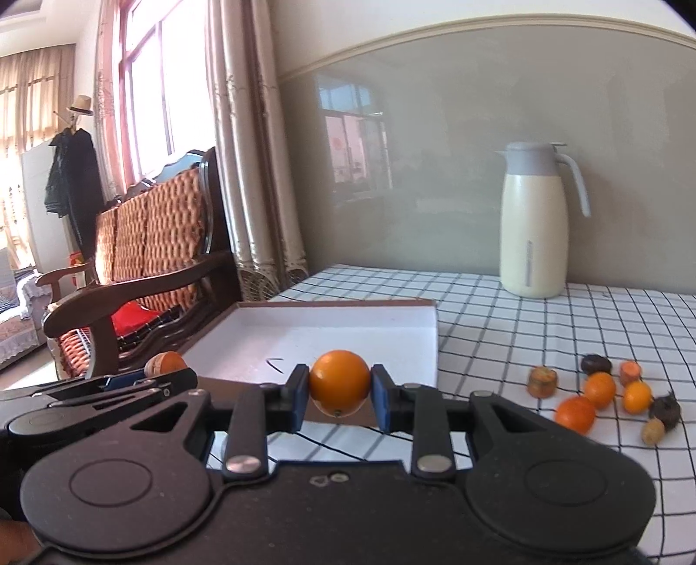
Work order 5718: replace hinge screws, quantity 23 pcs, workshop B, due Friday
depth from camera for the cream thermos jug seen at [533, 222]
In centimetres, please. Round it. 45
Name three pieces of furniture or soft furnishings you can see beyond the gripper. A bench, curtains and a table
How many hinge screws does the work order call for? 23 pcs
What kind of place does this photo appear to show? It looks like a room in a home, with a tall window.
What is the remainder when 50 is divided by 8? The remainder is 2, because 8 times 6 is 48.
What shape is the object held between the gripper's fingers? It is round, like a ball.
